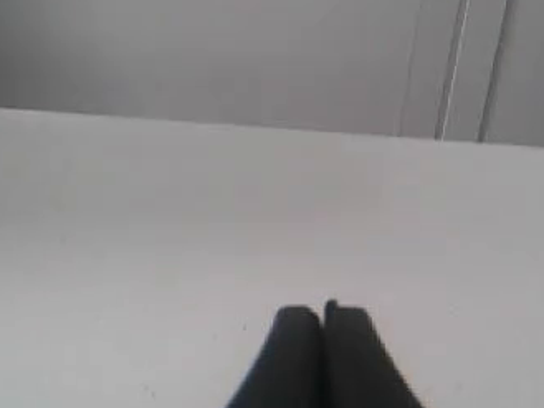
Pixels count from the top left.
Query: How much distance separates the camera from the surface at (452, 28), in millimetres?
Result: That's 922 millimetres.
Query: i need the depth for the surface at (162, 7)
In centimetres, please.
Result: Depth: 91.8 centimetres.
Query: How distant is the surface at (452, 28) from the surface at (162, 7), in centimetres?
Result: Roughly 33.3 centimetres.
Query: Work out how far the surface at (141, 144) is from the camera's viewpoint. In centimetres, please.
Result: The surface at (141, 144) sits about 68.9 centimetres away.
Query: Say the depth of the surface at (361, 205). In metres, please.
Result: 0.618 metres.
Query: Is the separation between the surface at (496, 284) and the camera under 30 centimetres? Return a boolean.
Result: False
